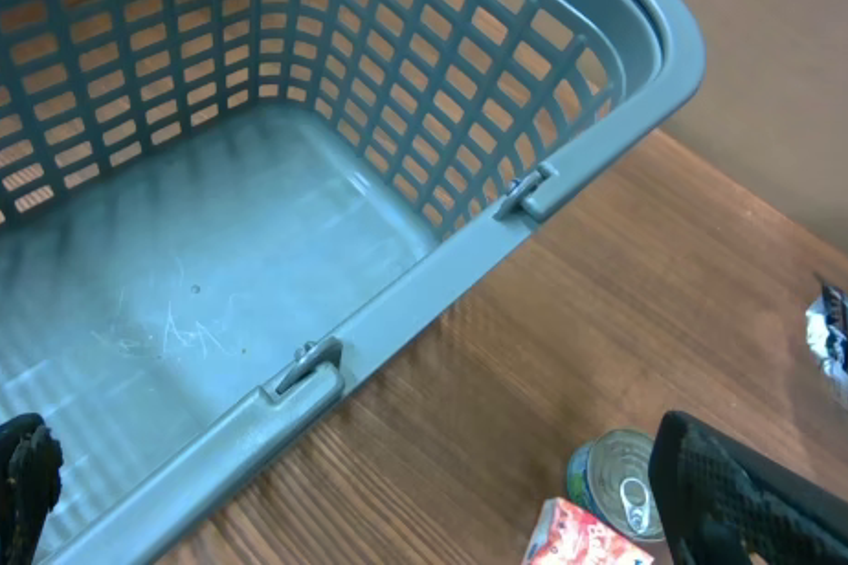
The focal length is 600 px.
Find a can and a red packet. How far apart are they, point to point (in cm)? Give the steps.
Can: pixel (608, 488), depth ≈ 41.0 cm
Red packet: pixel (571, 540), depth ≈ 38.8 cm
Offset across the image ≈ 4.1 cm
Depth offset = 41.0 - 38.8 = 2.2 cm
Straight-line distance = sqrt(offset across the image^2 + depth offset^2) = sqrt(4.1^2 + 2.2^2) = 4.7 cm
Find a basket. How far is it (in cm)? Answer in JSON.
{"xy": [177, 132], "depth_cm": 47.6}
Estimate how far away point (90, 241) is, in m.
0.435
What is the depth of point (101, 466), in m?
0.366
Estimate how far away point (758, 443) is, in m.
0.485
